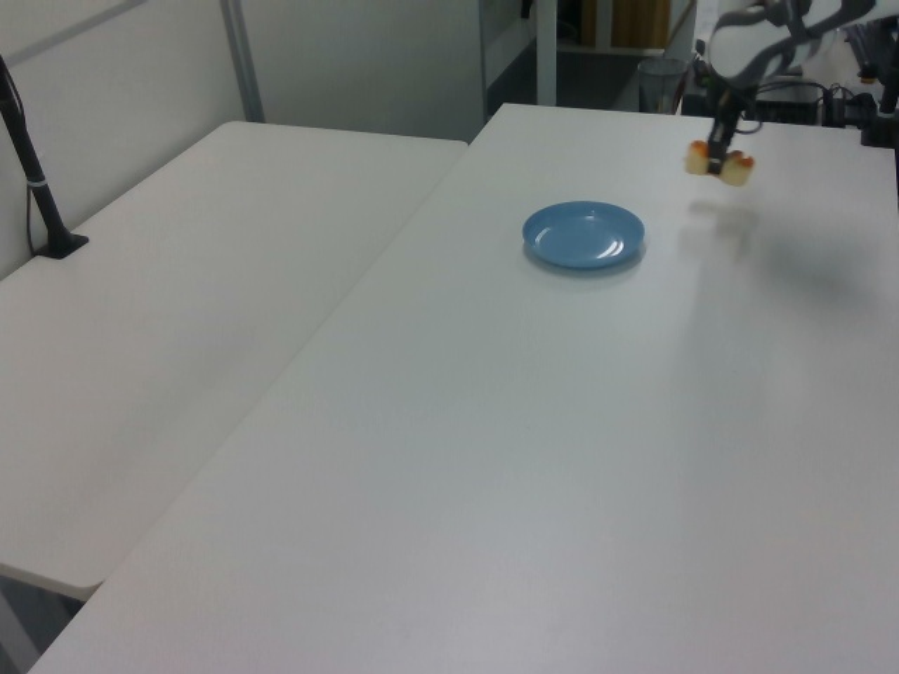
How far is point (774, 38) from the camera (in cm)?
108.4
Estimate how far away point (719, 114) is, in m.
1.340
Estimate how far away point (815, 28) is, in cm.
103.7
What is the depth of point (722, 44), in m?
1.142
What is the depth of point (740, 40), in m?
1.120
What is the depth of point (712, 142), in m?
1.348
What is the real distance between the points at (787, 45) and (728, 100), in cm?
24.2
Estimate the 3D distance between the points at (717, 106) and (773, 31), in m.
0.256
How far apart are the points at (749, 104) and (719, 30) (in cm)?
21.3
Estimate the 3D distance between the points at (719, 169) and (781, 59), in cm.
29.9
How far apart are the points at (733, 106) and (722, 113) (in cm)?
2.0
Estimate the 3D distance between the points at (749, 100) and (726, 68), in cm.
18.9
